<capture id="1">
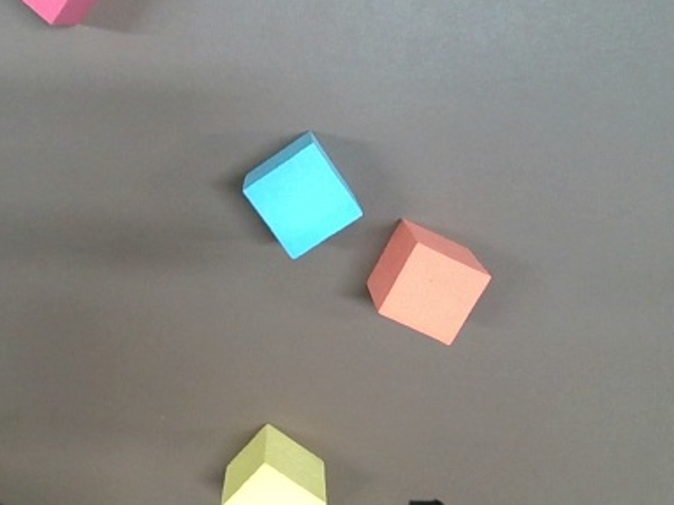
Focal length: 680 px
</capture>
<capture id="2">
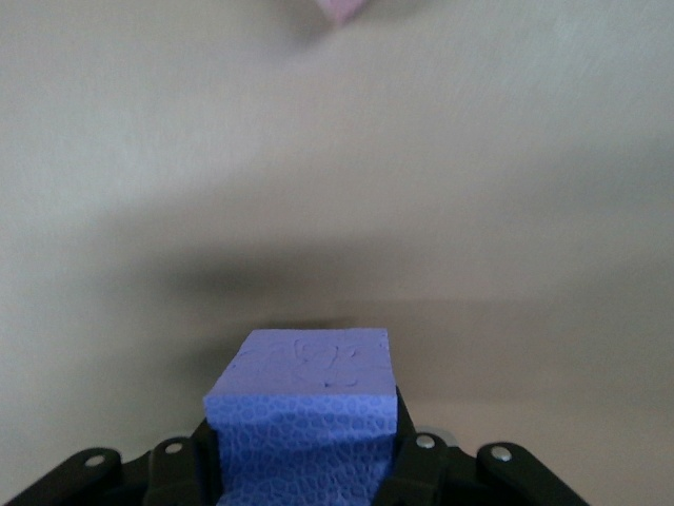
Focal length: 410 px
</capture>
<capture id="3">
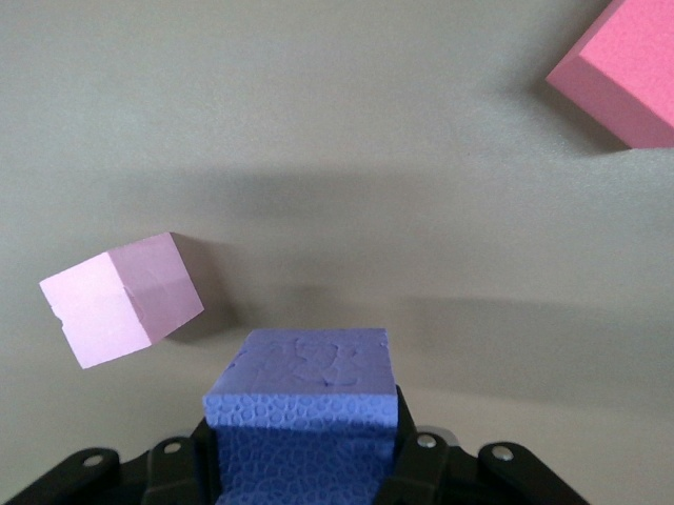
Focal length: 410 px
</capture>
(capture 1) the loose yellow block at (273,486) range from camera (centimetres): 53
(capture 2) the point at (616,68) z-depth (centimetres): 19
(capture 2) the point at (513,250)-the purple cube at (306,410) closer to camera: purple cube at (306,410)
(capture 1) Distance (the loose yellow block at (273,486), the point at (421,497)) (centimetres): 15
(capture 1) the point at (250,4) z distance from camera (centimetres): 48
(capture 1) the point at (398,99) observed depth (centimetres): 50
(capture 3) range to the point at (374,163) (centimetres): 24
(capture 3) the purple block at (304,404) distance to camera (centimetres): 12
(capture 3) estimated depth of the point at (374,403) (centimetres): 11
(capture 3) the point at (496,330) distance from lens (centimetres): 25
